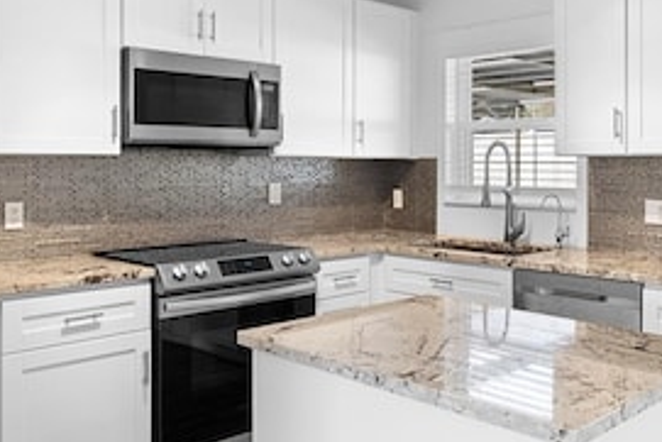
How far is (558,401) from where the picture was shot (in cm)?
138

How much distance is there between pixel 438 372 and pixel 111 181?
270cm

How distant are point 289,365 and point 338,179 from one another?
3030 mm

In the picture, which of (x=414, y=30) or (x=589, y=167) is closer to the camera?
(x=589, y=167)

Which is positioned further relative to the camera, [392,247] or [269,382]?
[392,247]

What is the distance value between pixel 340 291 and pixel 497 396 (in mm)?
2558

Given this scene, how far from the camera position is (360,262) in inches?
160

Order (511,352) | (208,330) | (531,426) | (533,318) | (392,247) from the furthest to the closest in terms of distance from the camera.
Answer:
(392,247), (208,330), (533,318), (511,352), (531,426)

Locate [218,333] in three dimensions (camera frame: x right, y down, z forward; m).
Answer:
(-0.46, 0.48, 3.44)

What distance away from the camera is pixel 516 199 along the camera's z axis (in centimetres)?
413

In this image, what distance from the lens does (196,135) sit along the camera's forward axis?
366cm

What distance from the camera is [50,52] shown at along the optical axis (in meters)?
3.28

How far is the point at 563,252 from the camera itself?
11.9ft

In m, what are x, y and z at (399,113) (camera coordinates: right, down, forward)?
(0.44, -0.67, 4.60)

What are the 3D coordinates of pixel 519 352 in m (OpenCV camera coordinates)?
(0.45, 0.31, 1.73)

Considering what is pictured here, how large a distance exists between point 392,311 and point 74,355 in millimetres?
1480

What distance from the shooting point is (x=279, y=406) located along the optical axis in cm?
192

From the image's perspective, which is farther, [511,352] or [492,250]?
[492,250]

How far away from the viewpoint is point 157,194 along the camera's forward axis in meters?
4.05

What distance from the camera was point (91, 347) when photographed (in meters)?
3.16

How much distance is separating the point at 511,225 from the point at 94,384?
2144 mm

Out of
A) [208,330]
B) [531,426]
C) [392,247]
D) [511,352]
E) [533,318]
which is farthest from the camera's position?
[392,247]

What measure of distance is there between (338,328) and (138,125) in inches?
73.3
